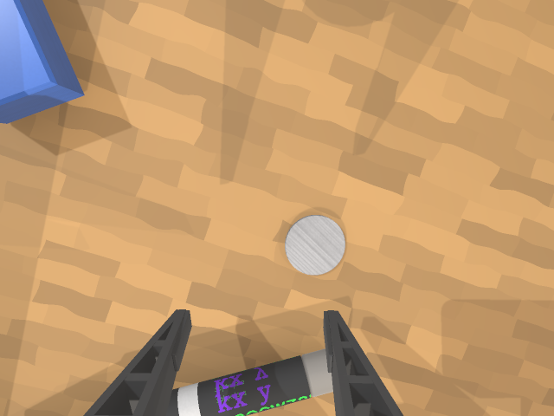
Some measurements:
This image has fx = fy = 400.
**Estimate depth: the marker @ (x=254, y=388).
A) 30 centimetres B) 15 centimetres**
B

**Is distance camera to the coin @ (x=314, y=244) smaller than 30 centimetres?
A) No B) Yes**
B

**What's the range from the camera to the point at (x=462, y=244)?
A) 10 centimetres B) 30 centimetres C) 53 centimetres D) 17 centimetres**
D

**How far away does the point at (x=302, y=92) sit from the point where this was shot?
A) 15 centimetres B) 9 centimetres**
A

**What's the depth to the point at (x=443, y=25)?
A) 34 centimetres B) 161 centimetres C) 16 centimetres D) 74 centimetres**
C

